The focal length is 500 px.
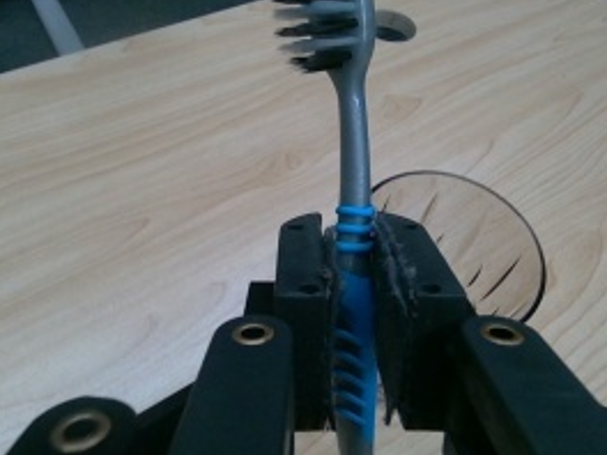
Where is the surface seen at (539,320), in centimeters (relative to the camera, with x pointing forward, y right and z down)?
(29.4, 13.9, 5.5)

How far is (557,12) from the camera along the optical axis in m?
0.499

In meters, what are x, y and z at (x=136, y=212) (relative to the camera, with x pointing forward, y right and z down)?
(0.308, -0.103, -0.009)

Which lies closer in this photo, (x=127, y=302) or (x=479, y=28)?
(x=127, y=302)

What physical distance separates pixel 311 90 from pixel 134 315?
219 mm

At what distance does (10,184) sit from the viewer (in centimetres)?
30.9

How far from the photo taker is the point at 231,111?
1.205ft

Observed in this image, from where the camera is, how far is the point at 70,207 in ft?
0.999

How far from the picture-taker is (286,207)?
0.323 meters

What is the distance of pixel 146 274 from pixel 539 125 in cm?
31.8

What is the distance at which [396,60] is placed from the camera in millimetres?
424

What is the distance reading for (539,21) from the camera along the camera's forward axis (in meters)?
0.484

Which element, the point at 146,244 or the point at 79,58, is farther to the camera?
the point at 79,58

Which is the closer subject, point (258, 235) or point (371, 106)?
point (258, 235)

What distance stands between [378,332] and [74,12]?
1673 mm

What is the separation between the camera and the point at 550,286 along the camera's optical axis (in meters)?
0.310

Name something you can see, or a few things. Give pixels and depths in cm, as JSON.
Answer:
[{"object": "toothbrush", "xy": [357, 145], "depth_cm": 9.0}]

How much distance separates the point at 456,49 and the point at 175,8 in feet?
4.324
